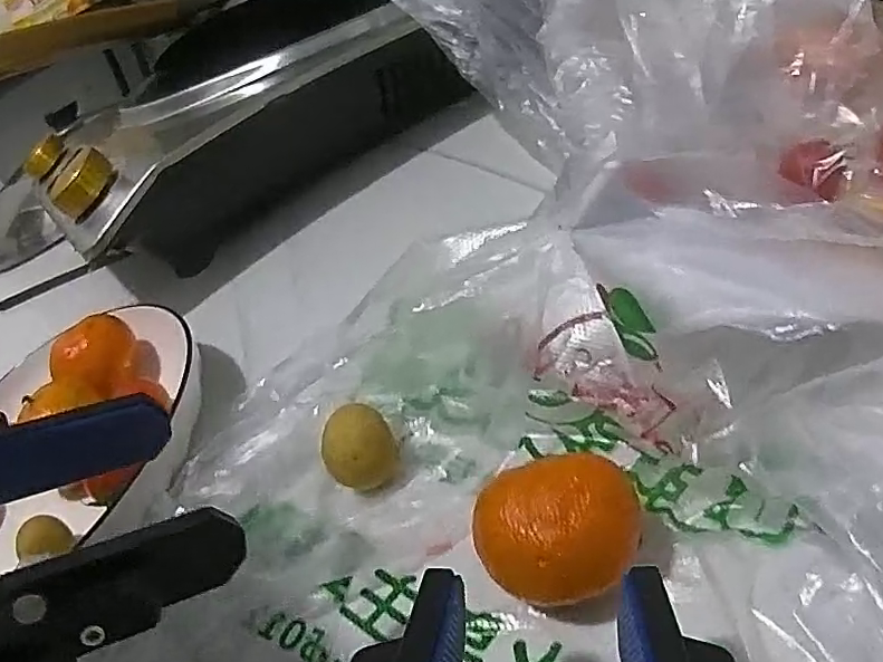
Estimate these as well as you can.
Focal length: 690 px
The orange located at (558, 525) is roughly 4cm across.
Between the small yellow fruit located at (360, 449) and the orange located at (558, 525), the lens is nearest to the orange.
